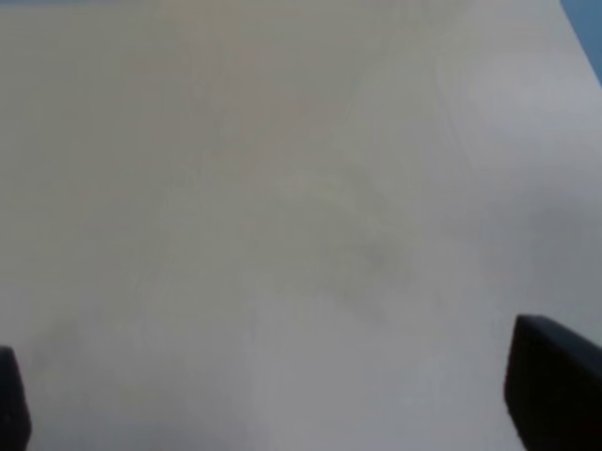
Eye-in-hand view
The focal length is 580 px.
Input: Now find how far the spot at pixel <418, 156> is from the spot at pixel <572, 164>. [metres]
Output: 0.126 m
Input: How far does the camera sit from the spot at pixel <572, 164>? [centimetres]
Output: 47.9 cm
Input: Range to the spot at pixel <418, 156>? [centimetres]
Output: 48.0 cm
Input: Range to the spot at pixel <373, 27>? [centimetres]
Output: 56.8 cm
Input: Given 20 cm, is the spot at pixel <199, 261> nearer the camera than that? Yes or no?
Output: no
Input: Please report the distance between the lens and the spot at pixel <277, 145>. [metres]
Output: 0.484 m
